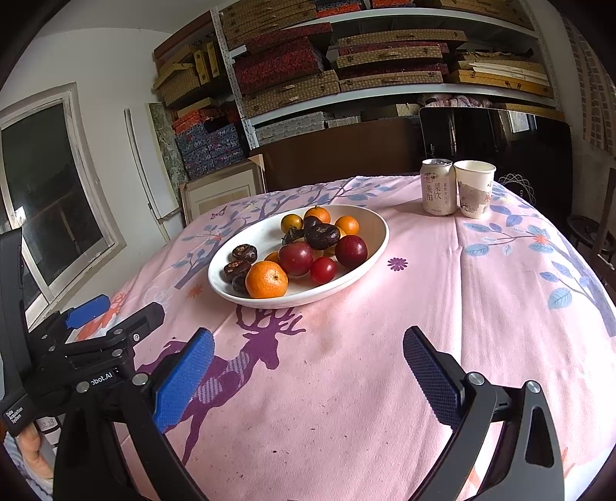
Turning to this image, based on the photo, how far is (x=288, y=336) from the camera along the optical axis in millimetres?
231

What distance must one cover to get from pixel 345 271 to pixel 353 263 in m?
0.017

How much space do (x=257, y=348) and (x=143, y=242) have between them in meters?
1.403

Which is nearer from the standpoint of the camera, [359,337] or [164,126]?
[359,337]

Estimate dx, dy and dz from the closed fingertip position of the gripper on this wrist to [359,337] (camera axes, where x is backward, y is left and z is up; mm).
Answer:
(-80, -44, -33)

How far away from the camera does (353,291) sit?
26.0cm

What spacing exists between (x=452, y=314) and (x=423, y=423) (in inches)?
4.34

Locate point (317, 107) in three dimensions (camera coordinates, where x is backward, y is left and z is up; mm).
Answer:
(-1093, -38, 842)

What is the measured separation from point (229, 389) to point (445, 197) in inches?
15.69

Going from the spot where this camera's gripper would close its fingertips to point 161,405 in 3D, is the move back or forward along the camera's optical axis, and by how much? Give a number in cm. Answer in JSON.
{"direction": "back", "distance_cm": 7.7}

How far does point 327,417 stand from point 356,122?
1257mm

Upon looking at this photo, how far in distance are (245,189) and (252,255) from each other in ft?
3.444

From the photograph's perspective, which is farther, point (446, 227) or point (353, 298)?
point (446, 227)

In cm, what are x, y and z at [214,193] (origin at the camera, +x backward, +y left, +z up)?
(-134.1, 59.2, 43.0)

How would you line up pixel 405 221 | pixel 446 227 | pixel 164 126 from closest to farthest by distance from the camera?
pixel 446 227
pixel 405 221
pixel 164 126

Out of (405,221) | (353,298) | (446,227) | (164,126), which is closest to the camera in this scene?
(353,298)

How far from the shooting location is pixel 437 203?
34.5 centimetres

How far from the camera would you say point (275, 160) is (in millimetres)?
1219

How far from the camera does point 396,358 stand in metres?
0.177

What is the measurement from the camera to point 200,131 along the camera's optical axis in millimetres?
1291

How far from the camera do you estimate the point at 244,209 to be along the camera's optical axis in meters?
0.625

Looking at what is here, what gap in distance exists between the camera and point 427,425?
11.9cm

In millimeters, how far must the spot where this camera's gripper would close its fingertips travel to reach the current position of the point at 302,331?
109

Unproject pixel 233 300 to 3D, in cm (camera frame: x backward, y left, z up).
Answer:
(-24.3, 8.2, -4.1)

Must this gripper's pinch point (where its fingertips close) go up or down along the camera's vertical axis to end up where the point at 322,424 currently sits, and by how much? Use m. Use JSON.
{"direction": "down", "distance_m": 0.083}

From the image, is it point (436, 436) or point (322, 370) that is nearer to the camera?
point (436, 436)

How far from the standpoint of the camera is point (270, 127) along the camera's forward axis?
1.171 meters
